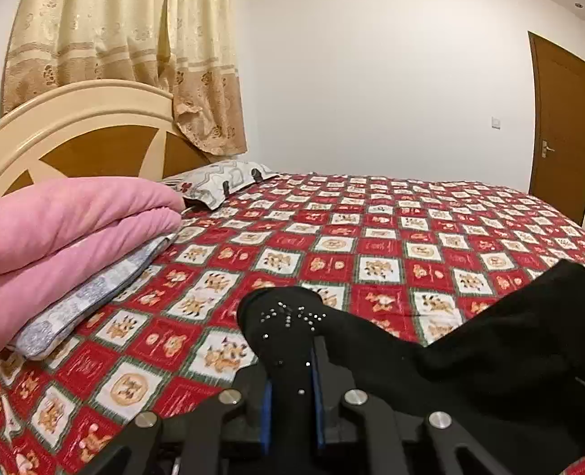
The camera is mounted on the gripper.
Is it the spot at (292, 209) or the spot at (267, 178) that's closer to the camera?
The spot at (292, 209)
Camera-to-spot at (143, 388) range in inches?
10.1 in
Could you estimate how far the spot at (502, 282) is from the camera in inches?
17.0 in
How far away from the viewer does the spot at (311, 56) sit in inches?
72.9 in
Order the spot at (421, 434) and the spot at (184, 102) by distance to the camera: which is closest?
The spot at (421, 434)
